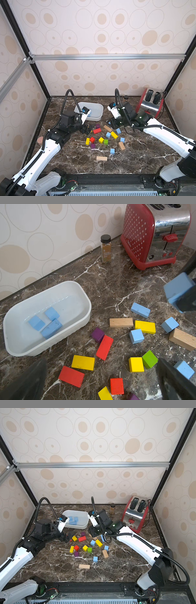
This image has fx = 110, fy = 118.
which farther the spot at [179, 252] or the spot at [143, 213] - The spot at [179, 252]
depth to the spot at [18, 261] - 17.5 in
camera-to-blue brick located at [140, 310] distance - 14.5 in
sensor-to-spot at [53, 277] distance - 20.0 in
